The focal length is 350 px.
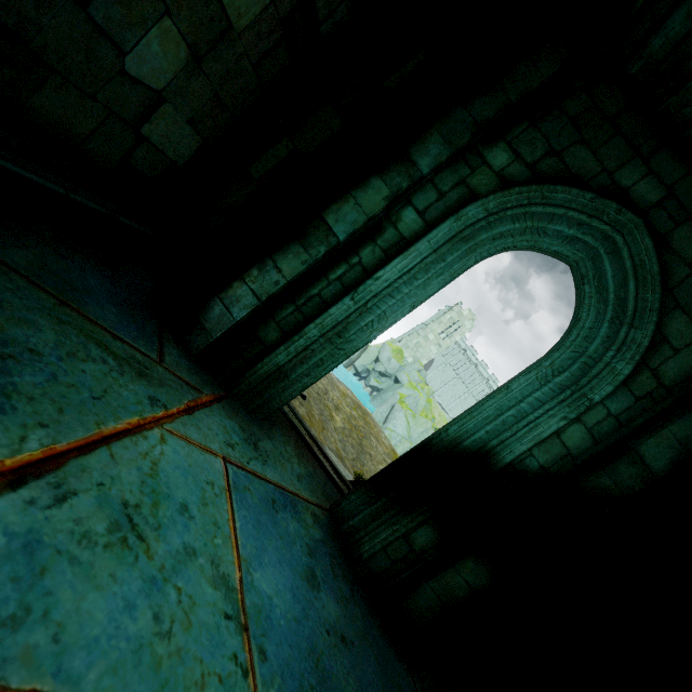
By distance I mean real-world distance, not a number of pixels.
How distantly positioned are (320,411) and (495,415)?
22.1 feet

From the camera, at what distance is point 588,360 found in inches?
140

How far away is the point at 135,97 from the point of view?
3.23 m

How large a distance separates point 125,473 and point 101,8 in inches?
131

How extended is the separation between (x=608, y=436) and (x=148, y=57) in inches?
218

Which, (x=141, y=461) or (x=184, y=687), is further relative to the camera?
(x=141, y=461)

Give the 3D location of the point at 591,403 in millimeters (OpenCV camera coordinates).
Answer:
(2408, 566, 3387)

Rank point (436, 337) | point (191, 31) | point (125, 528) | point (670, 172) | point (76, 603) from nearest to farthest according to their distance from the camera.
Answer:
point (76, 603)
point (125, 528)
point (191, 31)
point (670, 172)
point (436, 337)

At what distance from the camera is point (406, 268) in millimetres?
3637

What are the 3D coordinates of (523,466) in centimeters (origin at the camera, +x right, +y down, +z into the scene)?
(180, 122, 351)

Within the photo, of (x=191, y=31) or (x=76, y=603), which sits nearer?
(x=76, y=603)

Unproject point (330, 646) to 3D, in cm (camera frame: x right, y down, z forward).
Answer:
(-12, 227, 262)

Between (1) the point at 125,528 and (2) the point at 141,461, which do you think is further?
(2) the point at 141,461

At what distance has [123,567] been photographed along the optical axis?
1.71 m

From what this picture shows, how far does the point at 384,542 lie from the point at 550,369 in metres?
2.54

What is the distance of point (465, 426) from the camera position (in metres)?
3.81

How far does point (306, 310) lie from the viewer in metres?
3.71

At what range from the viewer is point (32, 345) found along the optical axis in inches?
81.9

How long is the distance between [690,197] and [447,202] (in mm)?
2273

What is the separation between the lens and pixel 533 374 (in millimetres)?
3762

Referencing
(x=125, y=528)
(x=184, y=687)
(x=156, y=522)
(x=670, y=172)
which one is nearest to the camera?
(x=184, y=687)

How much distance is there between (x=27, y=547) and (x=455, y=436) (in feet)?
11.4

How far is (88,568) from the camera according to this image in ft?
5.18
